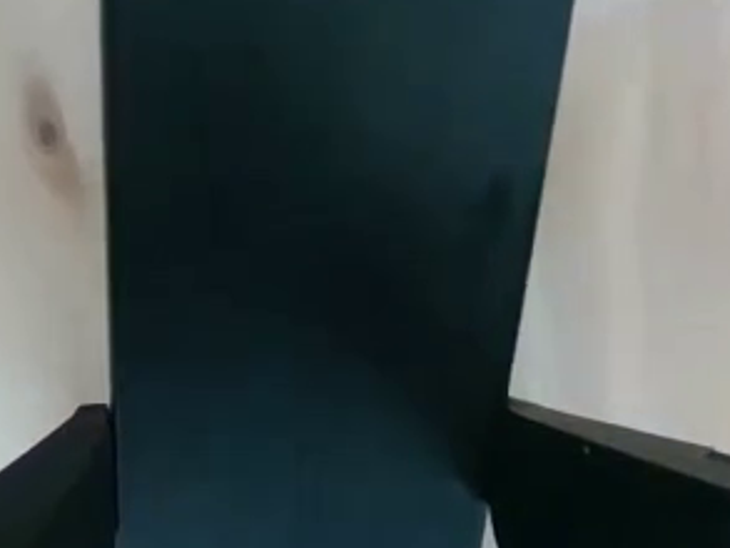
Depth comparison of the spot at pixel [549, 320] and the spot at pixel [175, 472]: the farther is the spot at pixel [549, 320].
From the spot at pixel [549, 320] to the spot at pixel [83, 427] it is 4.7 inches.
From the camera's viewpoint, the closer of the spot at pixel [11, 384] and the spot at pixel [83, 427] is the spot at pixel [83, 427].
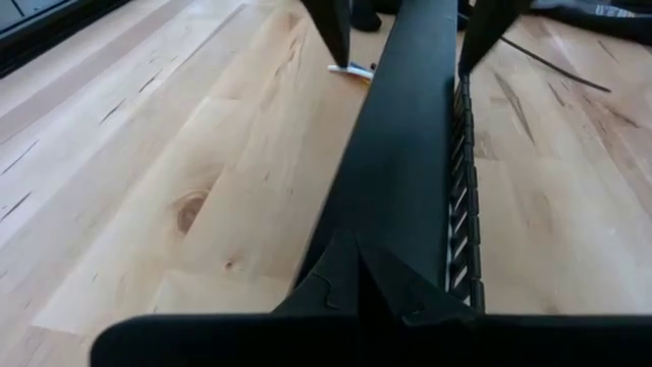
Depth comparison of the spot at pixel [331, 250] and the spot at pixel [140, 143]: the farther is the spot at pixel [140, 143].
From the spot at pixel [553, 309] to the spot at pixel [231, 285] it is 5.7 inches.
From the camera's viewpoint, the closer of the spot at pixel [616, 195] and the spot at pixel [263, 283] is the spot at pixel [263, 283].
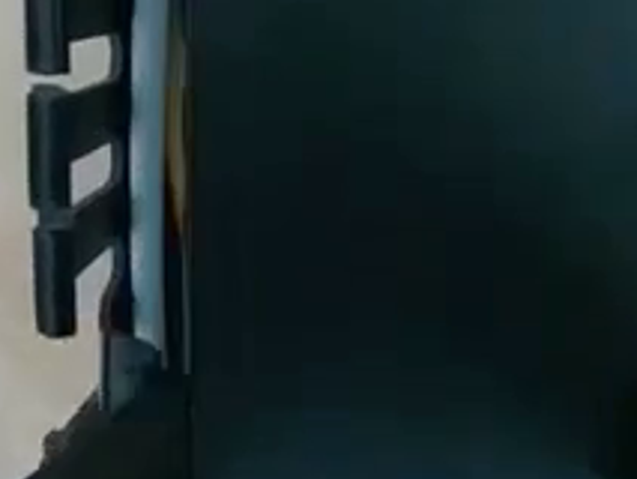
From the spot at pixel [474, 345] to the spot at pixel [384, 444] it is 0.6 inches.
